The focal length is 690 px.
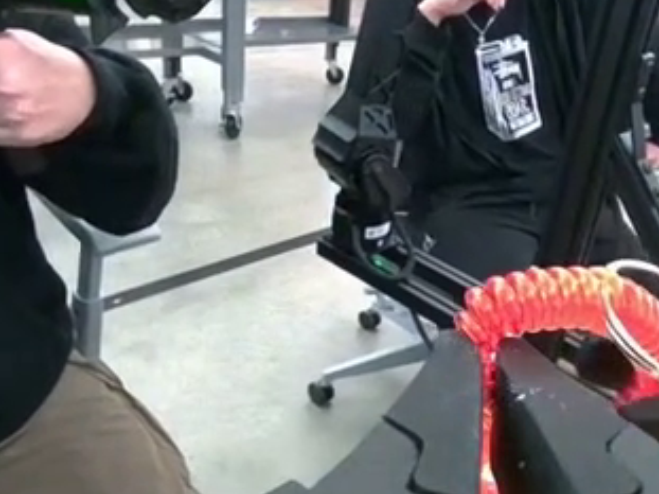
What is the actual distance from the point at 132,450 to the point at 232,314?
134.6 cm

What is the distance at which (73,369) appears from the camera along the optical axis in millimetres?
832

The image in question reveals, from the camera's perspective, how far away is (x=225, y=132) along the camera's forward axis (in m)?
3.517

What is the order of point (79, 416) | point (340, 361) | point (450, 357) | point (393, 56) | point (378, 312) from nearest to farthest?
point (450, 357) < point (393, 56) < point (79, 416) < point (340, 361) < point (378, 312)

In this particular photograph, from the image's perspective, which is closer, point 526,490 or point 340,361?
point 526,490

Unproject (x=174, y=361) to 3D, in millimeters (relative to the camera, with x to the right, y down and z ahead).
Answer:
(-403, 305, 1896)

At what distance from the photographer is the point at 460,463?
0.211 ft

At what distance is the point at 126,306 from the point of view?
2114 millimetres

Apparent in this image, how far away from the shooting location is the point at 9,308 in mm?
722

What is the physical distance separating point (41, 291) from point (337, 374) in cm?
110.2

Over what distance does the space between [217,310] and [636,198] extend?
5.723ft

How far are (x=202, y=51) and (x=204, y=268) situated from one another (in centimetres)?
160.7

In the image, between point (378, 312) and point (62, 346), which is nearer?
point (62, 346)

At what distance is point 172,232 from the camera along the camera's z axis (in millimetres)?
2536

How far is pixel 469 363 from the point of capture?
92 mm

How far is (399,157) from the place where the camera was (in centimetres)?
68.0

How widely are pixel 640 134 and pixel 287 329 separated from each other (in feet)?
5.414

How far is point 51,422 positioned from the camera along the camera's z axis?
0.759 m

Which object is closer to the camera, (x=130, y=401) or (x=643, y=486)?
(x=643, y=486)

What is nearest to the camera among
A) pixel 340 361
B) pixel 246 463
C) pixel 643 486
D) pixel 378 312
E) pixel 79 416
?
pixel 643 486

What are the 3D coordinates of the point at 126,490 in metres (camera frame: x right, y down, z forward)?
(-0.205, 0.250, 0.735)

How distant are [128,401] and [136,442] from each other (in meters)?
0.072

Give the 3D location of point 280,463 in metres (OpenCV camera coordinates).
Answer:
(-0.106, 0.494, 1.595)
